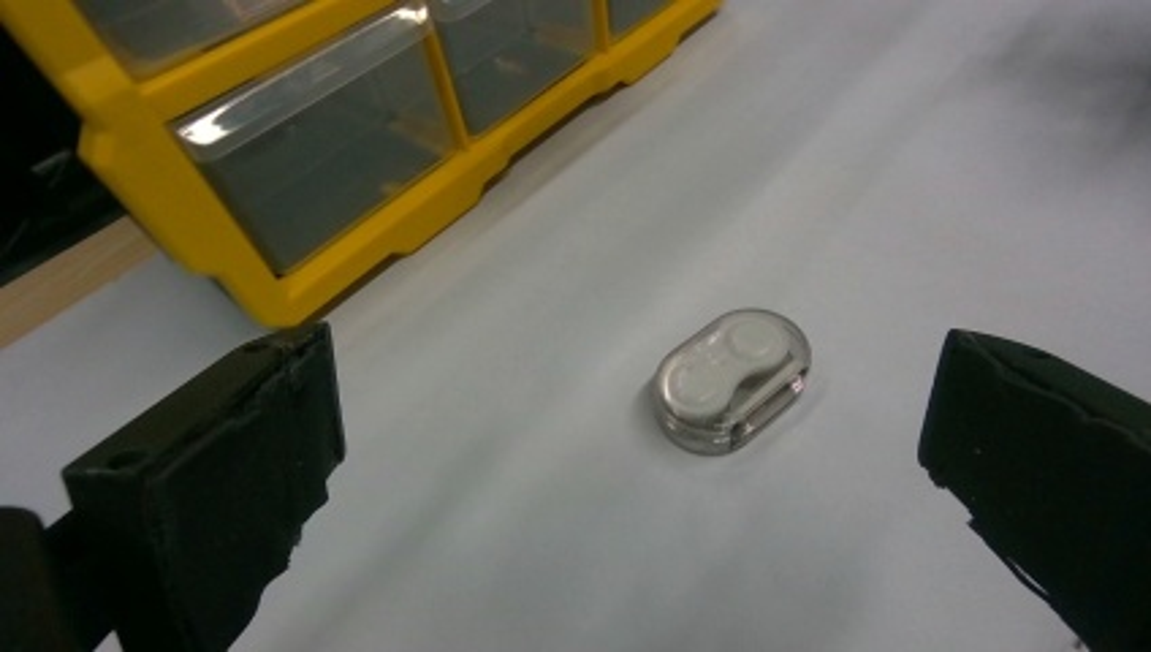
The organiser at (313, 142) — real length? 0.11 metres
